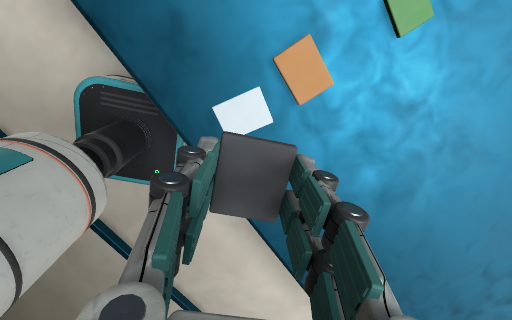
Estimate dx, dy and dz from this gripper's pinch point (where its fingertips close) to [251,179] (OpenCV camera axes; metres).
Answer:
(0.000, -0.007, 0.011)

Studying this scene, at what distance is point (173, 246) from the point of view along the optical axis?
0.220ft

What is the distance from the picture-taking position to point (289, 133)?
386 mm

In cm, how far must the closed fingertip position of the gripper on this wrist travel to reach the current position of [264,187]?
1.6

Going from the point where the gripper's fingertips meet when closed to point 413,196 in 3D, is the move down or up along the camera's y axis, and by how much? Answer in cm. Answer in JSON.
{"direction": "down", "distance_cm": 4.8}

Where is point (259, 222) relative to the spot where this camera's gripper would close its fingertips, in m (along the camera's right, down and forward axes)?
(0.009, 0.100, 0.303)

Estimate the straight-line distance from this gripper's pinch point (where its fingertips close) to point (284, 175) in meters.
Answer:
0.026

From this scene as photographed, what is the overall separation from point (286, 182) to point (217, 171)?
4.7cm

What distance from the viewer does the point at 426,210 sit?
452mm

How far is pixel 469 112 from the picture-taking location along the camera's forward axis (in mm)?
382

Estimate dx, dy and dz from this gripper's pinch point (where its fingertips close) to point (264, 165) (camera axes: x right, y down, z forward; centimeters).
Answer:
(0.8, -1.6, 0.7)

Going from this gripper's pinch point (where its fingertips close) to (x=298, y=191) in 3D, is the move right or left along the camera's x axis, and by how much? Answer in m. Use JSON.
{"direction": "right", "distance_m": 0.028}

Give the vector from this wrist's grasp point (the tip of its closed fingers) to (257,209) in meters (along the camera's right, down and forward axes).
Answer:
(0.004, 0.016, 0.020)

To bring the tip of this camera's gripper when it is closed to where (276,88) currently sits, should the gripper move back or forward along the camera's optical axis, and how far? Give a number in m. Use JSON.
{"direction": "forward", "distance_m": 0.211}

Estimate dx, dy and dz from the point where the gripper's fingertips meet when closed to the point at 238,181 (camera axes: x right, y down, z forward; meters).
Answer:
(-0.009, -0.005, 0.011)

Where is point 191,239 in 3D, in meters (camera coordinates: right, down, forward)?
(-0.030, 0.037, 0.108)

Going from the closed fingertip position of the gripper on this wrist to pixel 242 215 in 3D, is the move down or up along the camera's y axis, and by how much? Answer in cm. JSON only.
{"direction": "down", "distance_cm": 2.0}

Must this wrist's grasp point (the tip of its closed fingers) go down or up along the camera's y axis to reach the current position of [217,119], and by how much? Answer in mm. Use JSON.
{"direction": "up", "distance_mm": 84}

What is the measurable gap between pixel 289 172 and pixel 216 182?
0.162ft

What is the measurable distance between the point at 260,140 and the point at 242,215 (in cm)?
5.7
